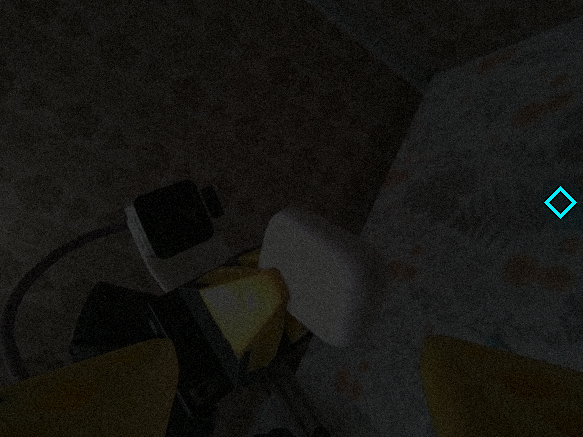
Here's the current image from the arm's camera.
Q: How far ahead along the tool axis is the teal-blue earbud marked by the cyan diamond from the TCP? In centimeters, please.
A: ~27.8 cm
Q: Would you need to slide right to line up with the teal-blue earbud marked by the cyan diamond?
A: yes
